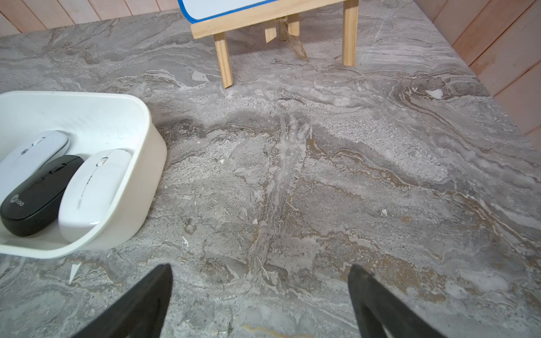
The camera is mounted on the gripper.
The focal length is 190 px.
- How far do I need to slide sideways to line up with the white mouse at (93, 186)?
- Left 19.0 centimeters.
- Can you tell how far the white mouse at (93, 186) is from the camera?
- 21.4 centimeters.
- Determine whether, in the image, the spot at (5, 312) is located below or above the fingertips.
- Below.
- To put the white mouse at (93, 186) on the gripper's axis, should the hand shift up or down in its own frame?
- Down.
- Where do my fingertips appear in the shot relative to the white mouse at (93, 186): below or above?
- Below.
